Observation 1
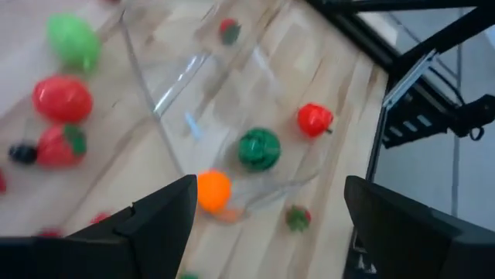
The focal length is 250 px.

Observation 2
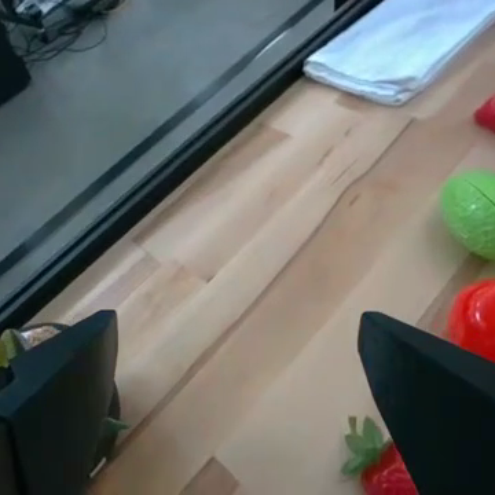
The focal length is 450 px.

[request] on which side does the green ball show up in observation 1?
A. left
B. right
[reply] A. left
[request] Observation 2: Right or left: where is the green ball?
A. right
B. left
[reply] A. right
